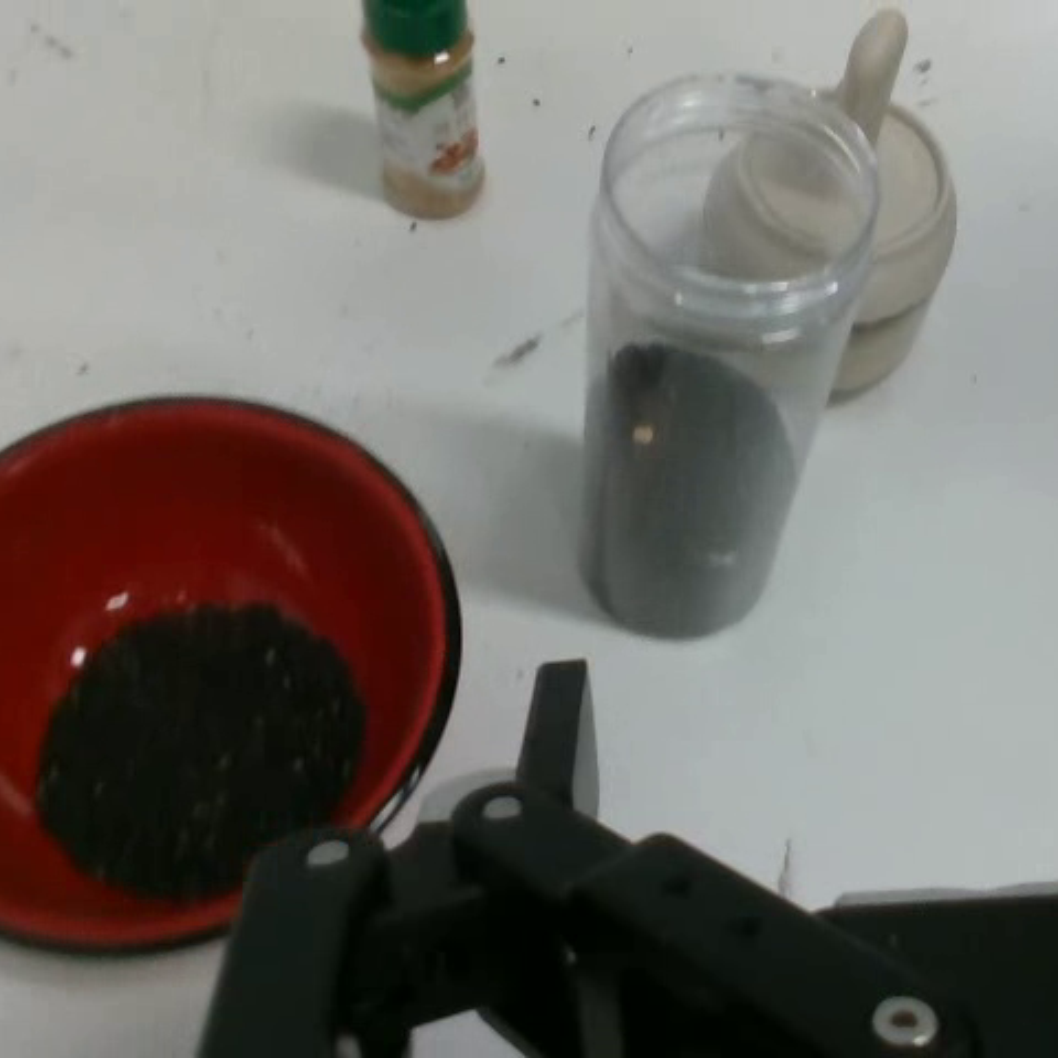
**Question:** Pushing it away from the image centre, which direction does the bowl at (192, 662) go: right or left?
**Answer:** left

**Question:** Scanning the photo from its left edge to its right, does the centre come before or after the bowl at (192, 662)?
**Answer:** after

